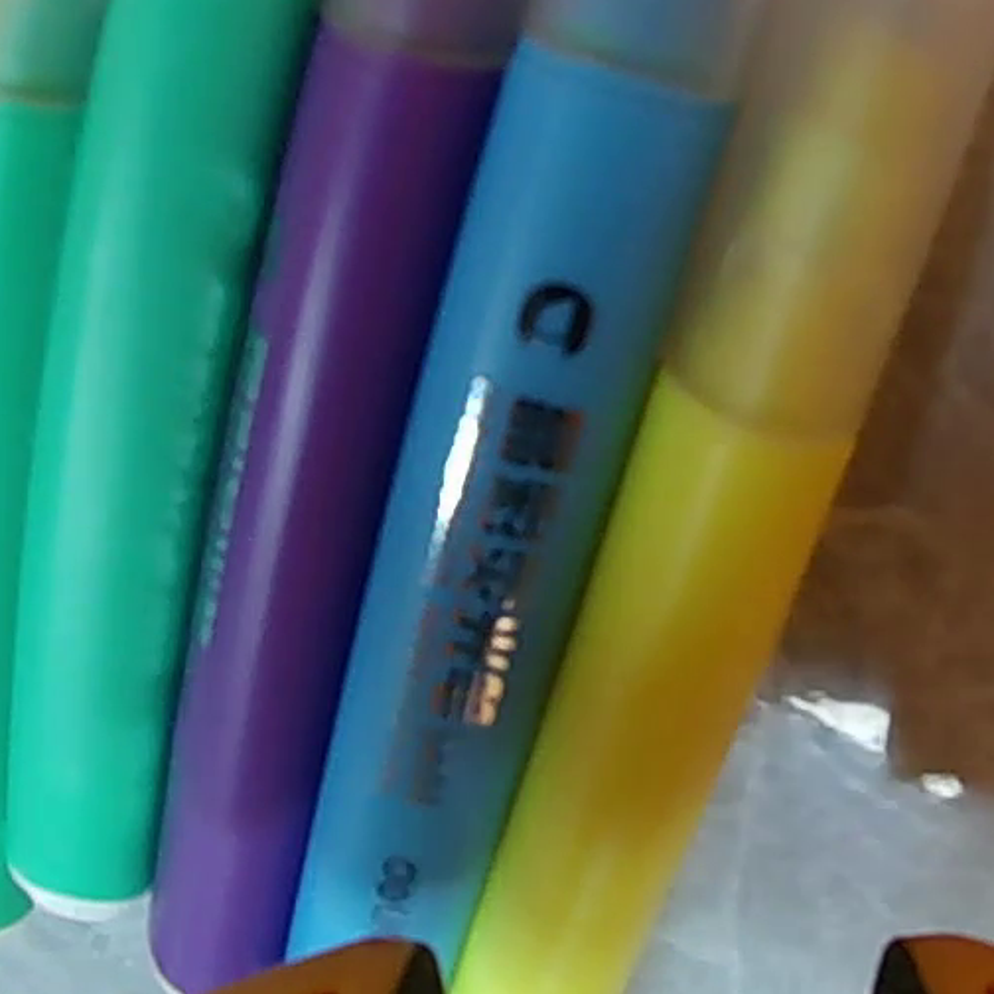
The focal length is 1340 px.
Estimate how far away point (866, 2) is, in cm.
8.2
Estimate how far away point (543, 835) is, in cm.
10.0
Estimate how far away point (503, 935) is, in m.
0.104
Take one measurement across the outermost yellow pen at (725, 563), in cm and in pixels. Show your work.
Real size ≈ 1.5 cm
Edge pixels: (606, 523), (799, 588)
Size in pixels = √((799 − 606)² + (588 − 523)²) = 204 px
